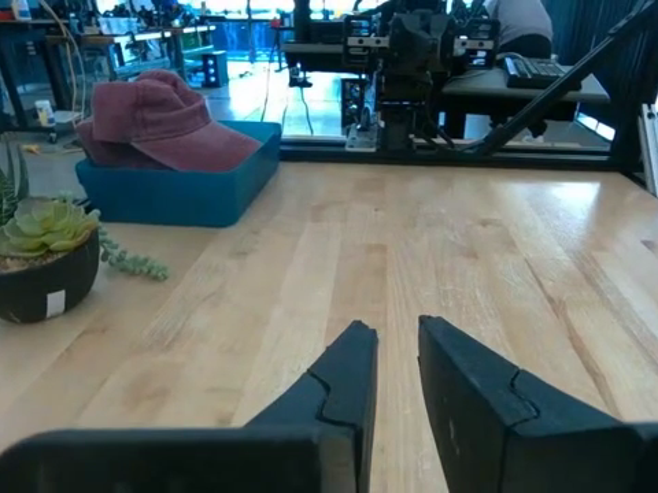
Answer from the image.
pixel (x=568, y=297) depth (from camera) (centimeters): 38
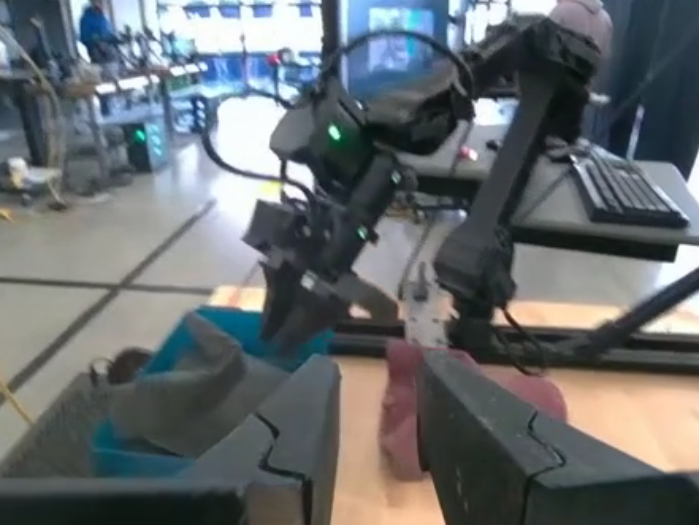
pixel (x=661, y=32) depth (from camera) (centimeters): 400
